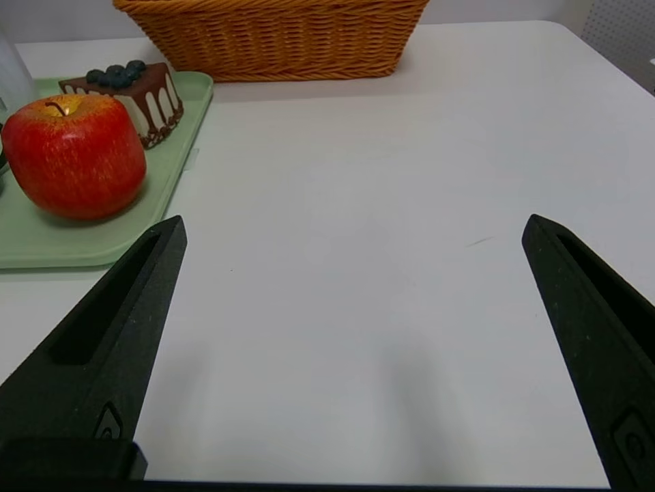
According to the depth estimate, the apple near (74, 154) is 24.5 centimetres from the camera.
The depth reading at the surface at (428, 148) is 34.8 centimetres.
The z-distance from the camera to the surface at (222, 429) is 18.1 centimetres.
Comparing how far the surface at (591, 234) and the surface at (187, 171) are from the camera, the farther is the surface at (187, 171).
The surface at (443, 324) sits 21.8 centimetres from the camera.
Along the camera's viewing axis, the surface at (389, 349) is 20.9 centimetres out.
